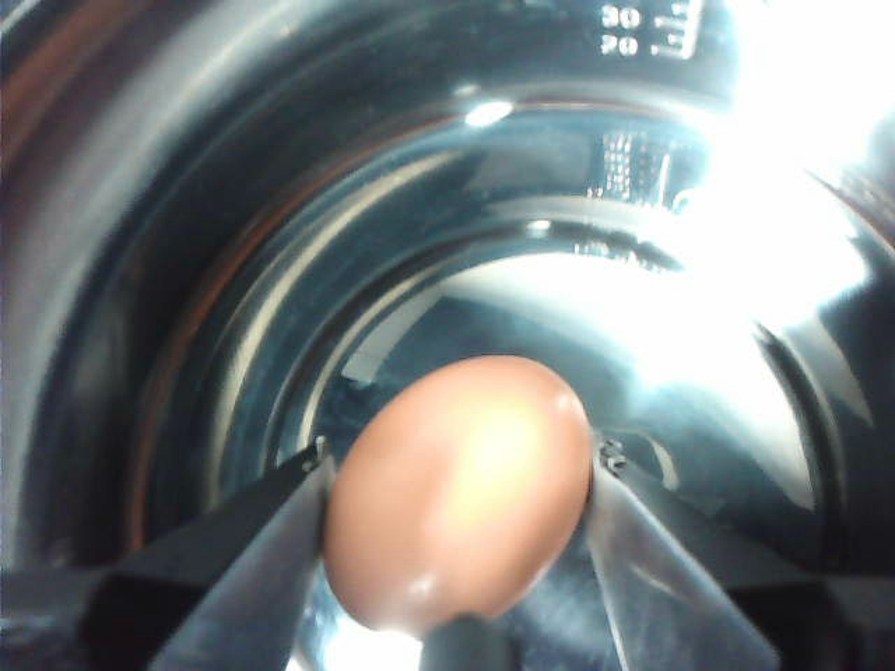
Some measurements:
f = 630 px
Prompt: I need the width of the reddish-brown oval egg.
Response: Approx. 56 mm.

Prompt: How far away does the reddish-brown oval egg sit from the point where this was shot?
Response: Approx. 103 mm.

